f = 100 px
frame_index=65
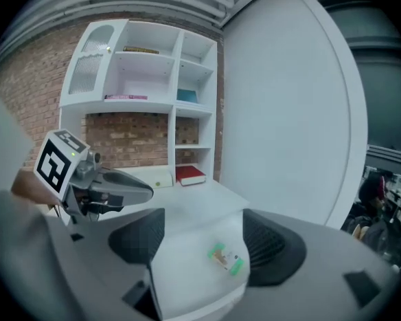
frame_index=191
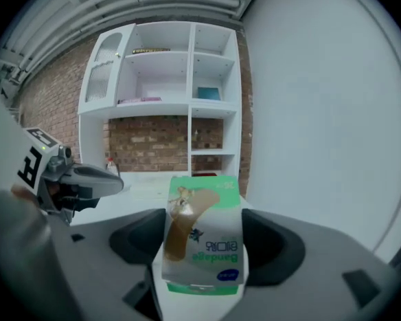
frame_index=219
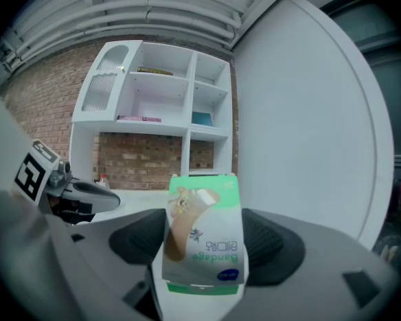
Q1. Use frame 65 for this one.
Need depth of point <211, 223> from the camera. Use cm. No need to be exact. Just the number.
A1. 44

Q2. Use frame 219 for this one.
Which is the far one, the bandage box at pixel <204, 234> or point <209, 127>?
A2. point <209, 127>

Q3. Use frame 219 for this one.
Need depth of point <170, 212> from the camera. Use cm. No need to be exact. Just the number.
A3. 9

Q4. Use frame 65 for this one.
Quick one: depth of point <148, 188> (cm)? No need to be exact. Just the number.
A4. 18

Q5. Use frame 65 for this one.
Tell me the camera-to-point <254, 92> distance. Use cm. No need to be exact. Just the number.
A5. 69

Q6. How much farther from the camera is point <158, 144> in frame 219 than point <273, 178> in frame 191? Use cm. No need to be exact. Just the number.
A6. 14

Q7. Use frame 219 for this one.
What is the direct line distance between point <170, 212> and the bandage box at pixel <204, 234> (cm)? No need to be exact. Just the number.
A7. 4

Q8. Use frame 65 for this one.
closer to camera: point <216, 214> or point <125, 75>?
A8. point <216, 214>

